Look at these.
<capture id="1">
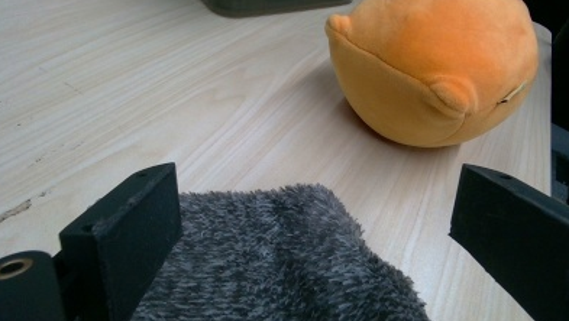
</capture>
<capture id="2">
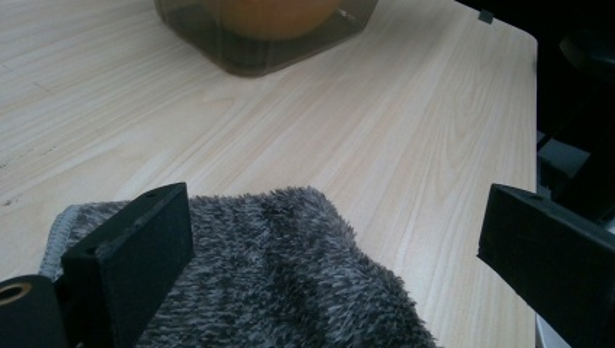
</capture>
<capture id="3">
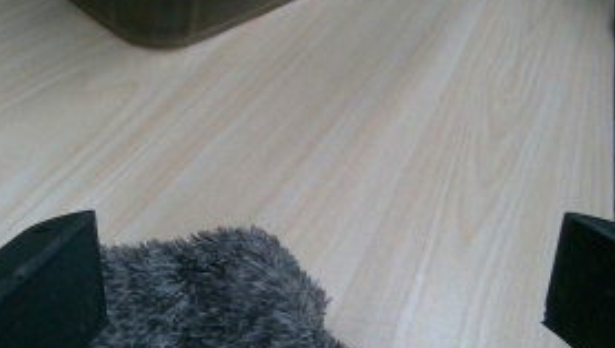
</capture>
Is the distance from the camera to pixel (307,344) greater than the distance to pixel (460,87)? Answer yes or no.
No

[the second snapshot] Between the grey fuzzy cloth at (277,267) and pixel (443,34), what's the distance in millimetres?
394

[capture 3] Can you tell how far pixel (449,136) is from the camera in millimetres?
262

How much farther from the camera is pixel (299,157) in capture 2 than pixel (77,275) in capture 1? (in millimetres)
155

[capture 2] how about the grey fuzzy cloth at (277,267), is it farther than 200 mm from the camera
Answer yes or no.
No

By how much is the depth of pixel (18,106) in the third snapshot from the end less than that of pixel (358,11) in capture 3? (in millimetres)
123

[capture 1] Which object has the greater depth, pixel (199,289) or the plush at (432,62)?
plush at (432,62)

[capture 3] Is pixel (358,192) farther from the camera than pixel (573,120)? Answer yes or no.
No

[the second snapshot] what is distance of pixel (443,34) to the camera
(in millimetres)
404

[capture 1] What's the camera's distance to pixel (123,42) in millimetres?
265

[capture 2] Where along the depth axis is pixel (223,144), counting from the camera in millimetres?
207

